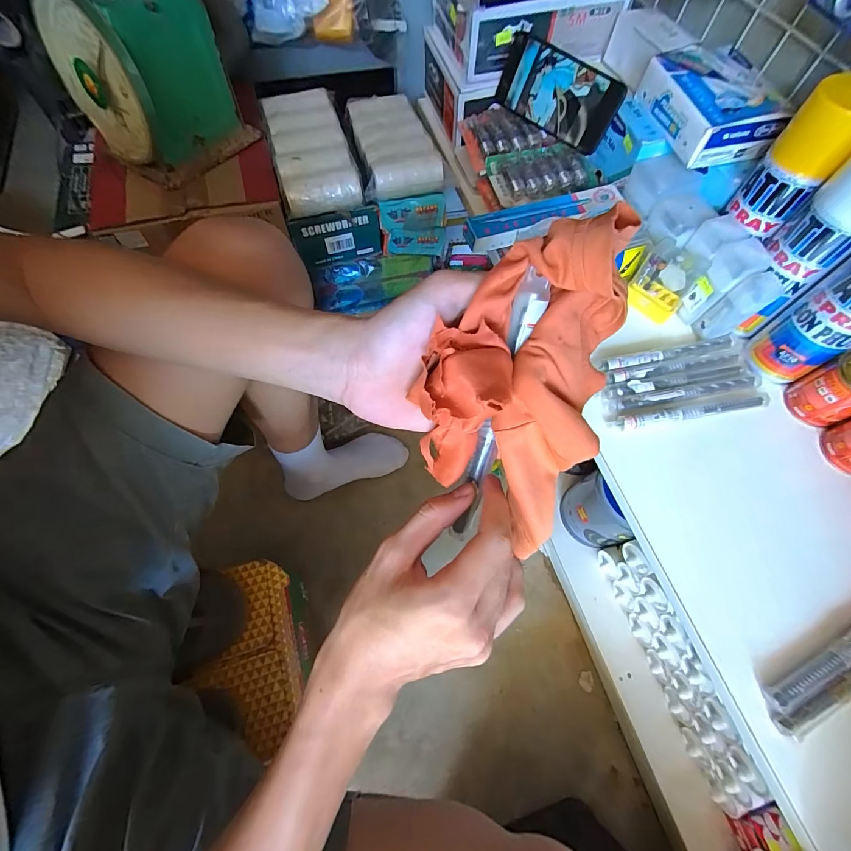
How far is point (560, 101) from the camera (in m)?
0.495
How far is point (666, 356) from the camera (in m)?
0.441
